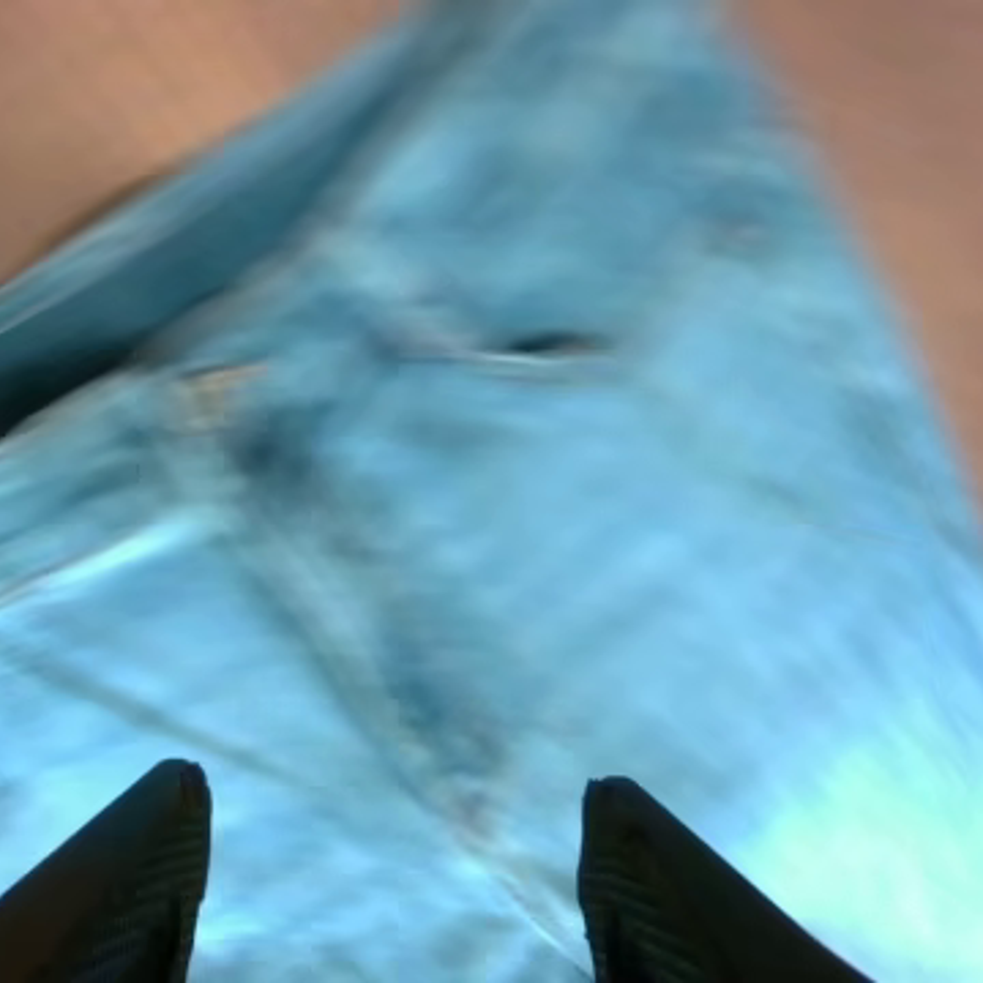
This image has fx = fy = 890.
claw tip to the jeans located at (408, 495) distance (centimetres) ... 20.1
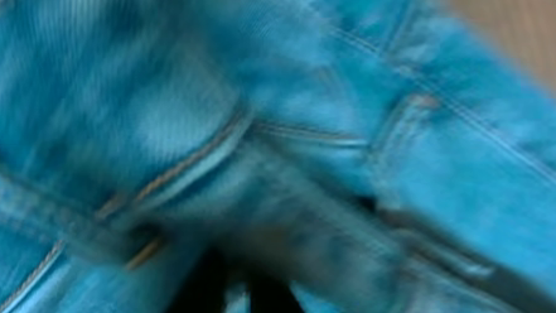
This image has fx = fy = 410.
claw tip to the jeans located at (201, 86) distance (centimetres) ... 6.8
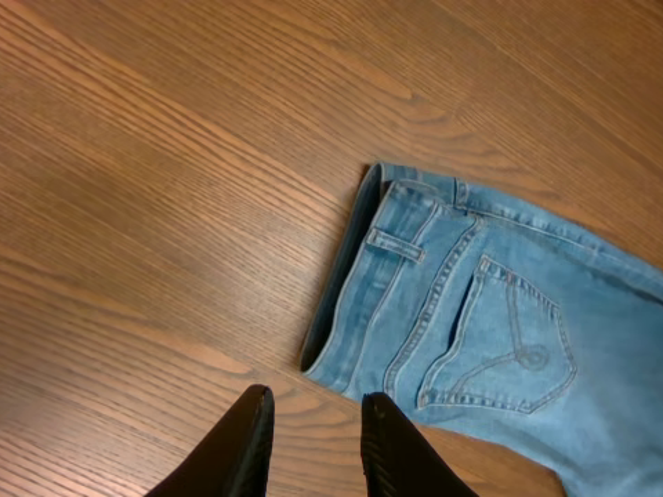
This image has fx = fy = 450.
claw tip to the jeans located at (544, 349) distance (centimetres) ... 41.9
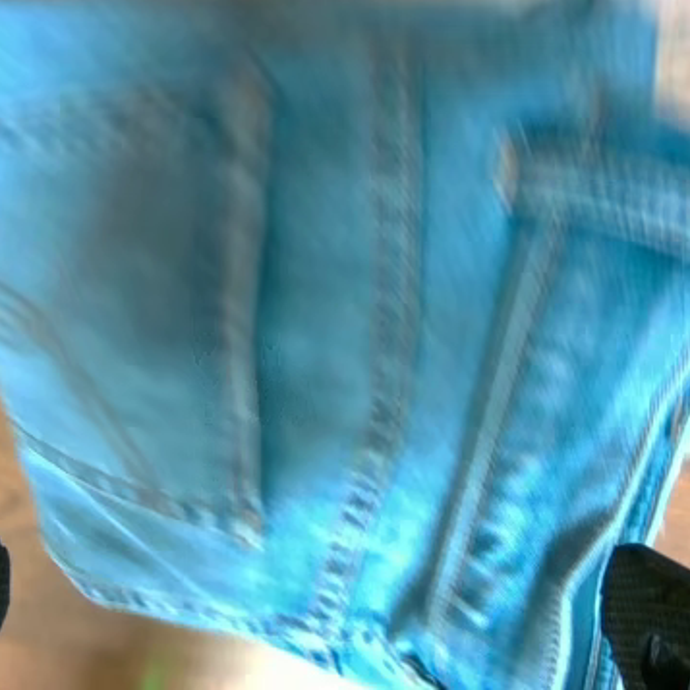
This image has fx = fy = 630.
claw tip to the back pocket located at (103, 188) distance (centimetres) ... 17.3
